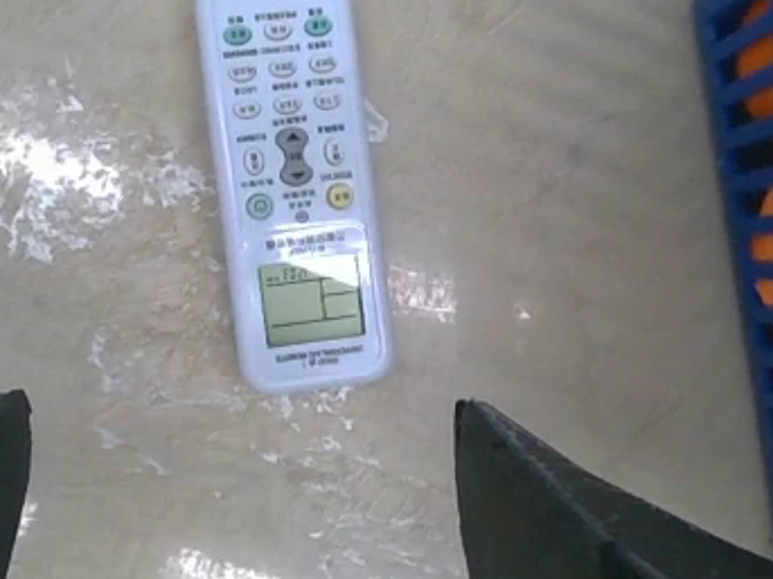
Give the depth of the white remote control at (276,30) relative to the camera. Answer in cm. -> 27.0cm.
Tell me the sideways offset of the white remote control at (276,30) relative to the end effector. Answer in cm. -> Right: 0.6cm.
